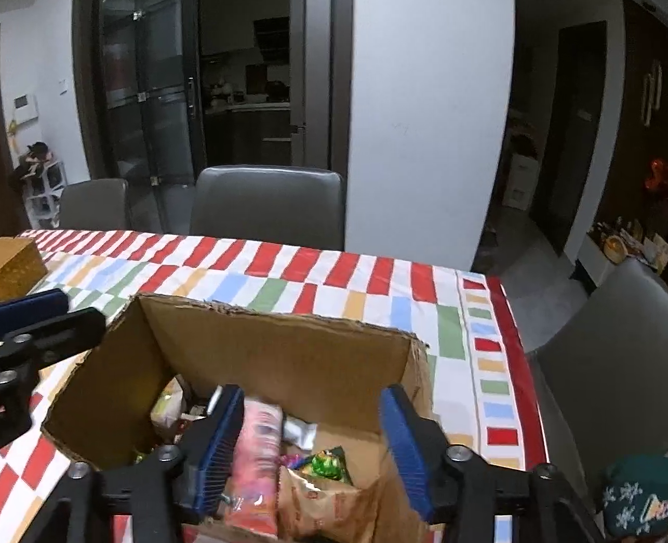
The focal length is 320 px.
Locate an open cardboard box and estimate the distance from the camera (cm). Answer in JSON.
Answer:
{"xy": [288, 358], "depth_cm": 24.0}

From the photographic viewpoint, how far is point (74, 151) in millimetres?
1392

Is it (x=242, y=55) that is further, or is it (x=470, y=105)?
(x=242, y=55)

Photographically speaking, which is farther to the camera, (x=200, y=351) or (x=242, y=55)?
(x=242, y=55)

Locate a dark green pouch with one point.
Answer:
(656, 493)

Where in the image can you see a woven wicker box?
[4, 267]

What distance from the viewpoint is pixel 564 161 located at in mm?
2224

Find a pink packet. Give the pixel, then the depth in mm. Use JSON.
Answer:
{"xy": [256, 467], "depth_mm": 219}

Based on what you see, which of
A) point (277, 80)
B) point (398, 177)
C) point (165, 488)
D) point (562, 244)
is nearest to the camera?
point (165, 488)

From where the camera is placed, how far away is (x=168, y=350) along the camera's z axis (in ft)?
0.863

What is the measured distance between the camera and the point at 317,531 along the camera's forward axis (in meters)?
0.175

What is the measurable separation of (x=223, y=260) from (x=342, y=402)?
0.379 metres

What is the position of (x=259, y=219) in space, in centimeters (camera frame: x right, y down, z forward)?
(-16.4, -11.8, 69.7)

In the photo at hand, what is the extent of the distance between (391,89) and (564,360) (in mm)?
1030

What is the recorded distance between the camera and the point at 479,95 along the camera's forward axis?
3.192ft

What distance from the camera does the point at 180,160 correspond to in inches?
59.08

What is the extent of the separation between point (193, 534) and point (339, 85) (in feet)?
4.246

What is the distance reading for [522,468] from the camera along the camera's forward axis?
25.0 cm

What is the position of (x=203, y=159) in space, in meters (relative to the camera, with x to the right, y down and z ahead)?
(-0.633, -0.571, 1.437)

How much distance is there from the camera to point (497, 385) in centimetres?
34.7

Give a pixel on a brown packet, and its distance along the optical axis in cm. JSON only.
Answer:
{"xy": [329, 508], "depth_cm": 17.6}

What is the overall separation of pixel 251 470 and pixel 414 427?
0.638 feet
